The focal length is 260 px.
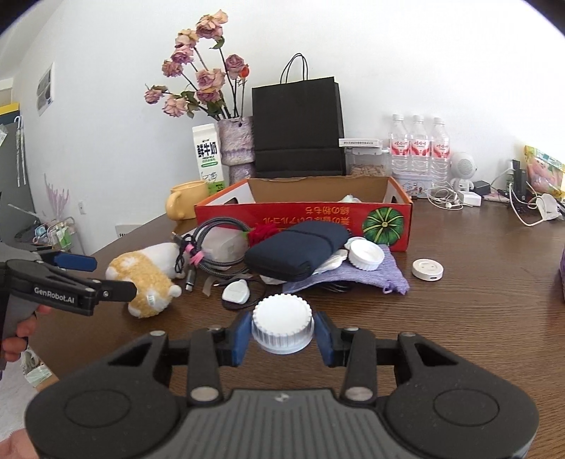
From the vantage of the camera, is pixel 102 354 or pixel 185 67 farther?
pixel 185 67

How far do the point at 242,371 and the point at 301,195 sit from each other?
45.8cm

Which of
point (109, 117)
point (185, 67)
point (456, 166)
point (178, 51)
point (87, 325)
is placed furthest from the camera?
point (109, 117)

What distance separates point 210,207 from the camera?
0.403m

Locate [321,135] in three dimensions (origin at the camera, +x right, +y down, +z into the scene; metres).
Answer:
(0.102, -0.319, 0.646)

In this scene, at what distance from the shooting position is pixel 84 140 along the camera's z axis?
3.606ft

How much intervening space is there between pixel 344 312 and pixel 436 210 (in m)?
0.418

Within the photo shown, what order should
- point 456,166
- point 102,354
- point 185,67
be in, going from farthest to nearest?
1. point 185,67
2. point 456,166
3. point 102,354

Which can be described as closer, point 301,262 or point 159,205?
point 301,262

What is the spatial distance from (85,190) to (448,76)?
1866 millimetres

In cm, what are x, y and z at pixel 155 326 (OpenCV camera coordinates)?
(-13.5, 7.6, 24.7)

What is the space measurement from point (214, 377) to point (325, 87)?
71.3 cm

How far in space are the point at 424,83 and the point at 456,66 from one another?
0.137 m

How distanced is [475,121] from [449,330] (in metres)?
0.724

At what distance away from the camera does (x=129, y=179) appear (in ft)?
3.581

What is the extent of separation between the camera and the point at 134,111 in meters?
0.922

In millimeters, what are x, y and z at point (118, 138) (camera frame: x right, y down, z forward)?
(-811, -571, 1013)

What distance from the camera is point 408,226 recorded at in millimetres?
328

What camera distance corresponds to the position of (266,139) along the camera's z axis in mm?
706

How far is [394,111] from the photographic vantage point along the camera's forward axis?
0.640m

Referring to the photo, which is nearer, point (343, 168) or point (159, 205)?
point (343, 168)

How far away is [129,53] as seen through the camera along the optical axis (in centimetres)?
79.3

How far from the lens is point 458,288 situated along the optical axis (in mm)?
255
